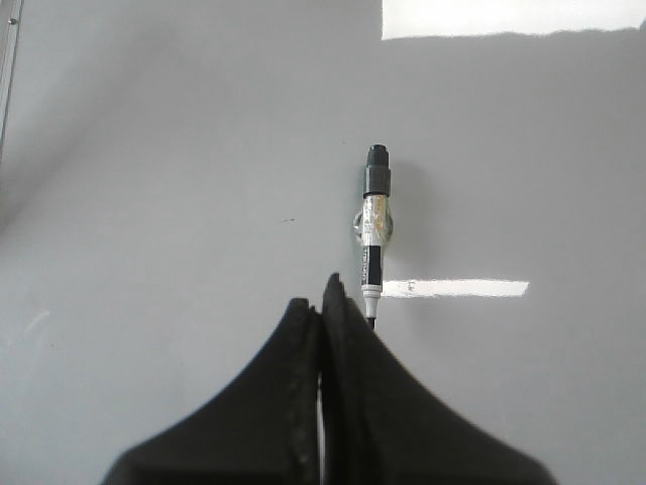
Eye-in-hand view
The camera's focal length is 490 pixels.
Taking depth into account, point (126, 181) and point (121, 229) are 4.0 cm apart.
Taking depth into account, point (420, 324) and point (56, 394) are 26.9 cm apart.
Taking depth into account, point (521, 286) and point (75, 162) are 36.4 cm apart.
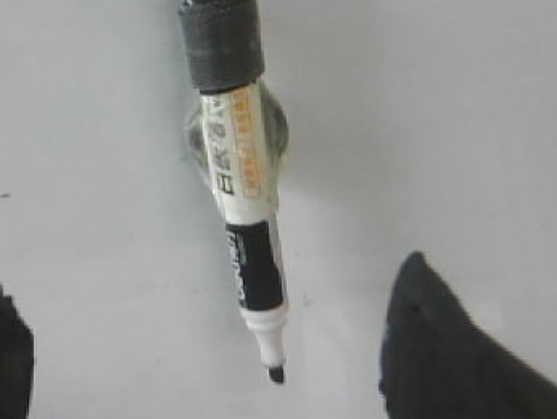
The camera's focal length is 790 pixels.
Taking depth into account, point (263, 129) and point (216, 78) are 2.1 cm apart.
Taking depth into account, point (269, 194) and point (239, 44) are 4.4 cm apart.
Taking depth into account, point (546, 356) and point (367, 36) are 13.2 cm apart.
